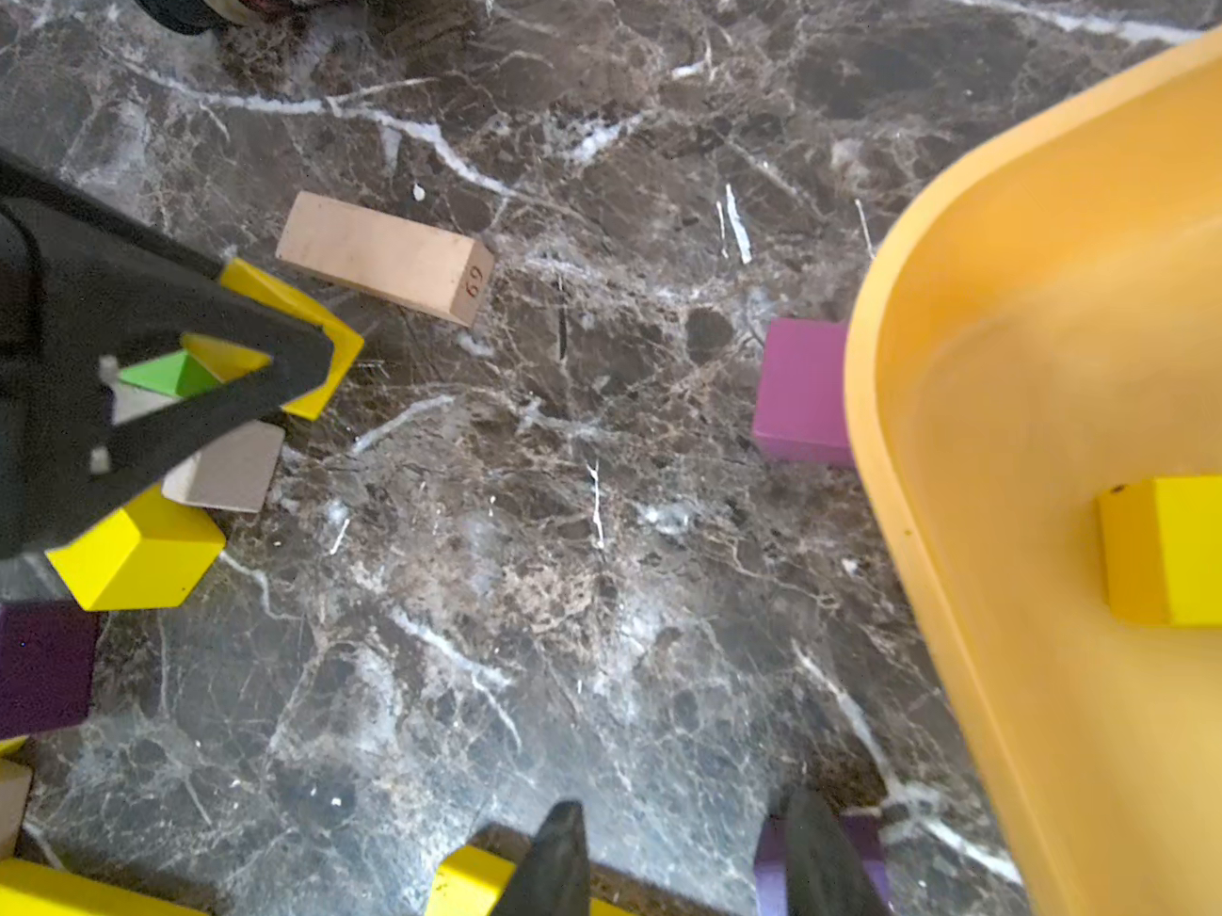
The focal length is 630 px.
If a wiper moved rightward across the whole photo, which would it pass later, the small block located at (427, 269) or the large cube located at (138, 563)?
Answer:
the small block
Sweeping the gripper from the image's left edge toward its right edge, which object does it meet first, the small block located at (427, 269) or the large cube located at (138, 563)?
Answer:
the large cube
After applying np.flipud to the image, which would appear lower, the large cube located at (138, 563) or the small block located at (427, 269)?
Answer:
the small block
